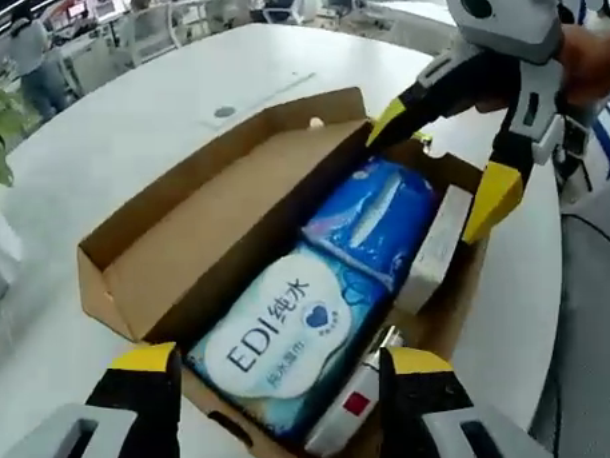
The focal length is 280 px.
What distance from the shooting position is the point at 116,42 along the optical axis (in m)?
1.86

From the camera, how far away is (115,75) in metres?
2.11

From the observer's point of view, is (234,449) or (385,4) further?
(385,4)

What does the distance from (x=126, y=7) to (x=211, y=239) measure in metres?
3.46

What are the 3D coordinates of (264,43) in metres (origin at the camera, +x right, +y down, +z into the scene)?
(-0.110, -0.586, 0.751)

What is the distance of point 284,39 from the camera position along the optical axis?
77.3 cm

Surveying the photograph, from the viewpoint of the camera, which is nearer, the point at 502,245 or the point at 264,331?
the point at 264,331

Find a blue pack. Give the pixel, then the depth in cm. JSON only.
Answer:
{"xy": [375, 220], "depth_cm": 23.6}

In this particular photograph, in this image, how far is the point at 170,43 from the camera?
1982mm

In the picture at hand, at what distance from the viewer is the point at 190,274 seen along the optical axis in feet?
0.58

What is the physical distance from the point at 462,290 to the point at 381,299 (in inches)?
2.68

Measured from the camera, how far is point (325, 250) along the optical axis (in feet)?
0.76

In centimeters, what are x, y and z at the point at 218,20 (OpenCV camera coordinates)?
(-106.4, -278.5, 289.4)

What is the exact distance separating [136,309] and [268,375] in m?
0.10

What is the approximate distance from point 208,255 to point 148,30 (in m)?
2.63

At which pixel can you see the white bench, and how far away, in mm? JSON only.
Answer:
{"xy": [103, 147], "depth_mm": 417}

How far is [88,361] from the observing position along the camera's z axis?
0.20 meters

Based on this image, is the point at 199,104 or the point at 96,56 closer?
the point at 199,104

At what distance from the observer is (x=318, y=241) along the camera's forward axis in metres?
0.23

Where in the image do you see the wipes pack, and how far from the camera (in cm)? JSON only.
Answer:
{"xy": [282, 341], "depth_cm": 17.2}
